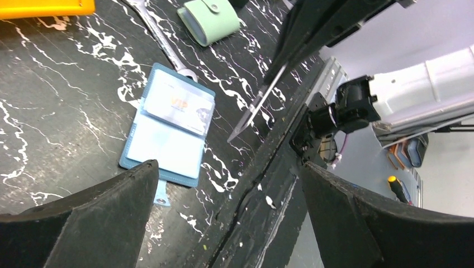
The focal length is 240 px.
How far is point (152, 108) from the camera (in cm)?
31.5
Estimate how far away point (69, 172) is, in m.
0.254
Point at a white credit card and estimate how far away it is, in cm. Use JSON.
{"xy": [178, 103], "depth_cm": 33.7}
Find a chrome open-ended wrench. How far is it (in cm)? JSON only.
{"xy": [162, 40], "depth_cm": 37.3}
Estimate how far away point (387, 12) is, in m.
0.579
